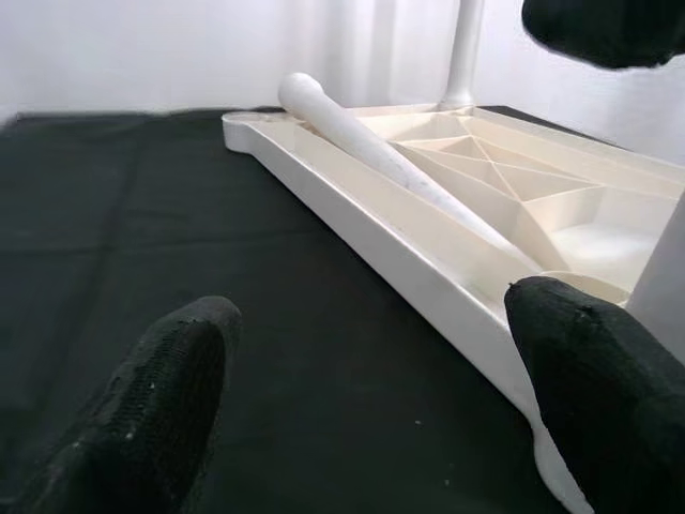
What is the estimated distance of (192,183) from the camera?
1.263 feet

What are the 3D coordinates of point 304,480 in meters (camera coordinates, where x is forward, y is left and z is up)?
(0.153, 0.014, -0.079)

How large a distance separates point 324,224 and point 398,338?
0.13 m

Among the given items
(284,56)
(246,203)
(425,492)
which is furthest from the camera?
(284,56)

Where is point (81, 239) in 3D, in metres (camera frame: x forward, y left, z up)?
(0.297, 0.180, 0.012)

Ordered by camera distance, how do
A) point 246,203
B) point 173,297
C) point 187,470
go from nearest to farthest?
1. point 187,470
2. point 173,297
3. point 246,203

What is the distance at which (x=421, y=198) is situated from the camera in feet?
0.86

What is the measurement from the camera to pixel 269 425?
0.569 ft

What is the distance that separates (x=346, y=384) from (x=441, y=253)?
10.0 centimetres

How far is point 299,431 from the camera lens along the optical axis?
172 millimetres

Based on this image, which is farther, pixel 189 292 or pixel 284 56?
pixel 284 56

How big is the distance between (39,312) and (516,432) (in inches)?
9.48

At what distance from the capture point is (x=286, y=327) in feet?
0.74

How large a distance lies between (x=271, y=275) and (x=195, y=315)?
7.29 inches

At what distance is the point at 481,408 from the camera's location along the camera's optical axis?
184mm

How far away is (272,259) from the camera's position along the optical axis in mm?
284

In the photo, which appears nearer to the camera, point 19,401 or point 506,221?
point 19,401

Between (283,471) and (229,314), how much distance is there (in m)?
0.09

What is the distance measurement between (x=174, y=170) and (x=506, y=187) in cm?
29.7

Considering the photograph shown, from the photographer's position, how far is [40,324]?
0.22 metres

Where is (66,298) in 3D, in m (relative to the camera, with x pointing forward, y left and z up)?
(0.240, 0.154, -0.023)

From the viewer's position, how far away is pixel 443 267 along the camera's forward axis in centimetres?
25.3

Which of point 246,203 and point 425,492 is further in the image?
point 246,203
